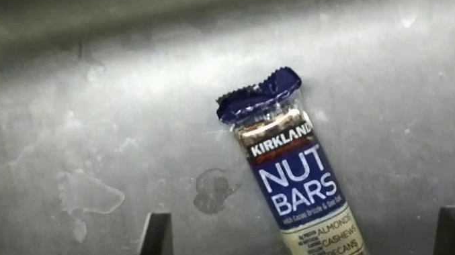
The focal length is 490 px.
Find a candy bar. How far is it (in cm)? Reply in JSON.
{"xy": [304, 192], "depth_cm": 23.0}
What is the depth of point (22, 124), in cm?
25.3
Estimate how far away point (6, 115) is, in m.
0.251
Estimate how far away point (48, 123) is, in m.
0.253
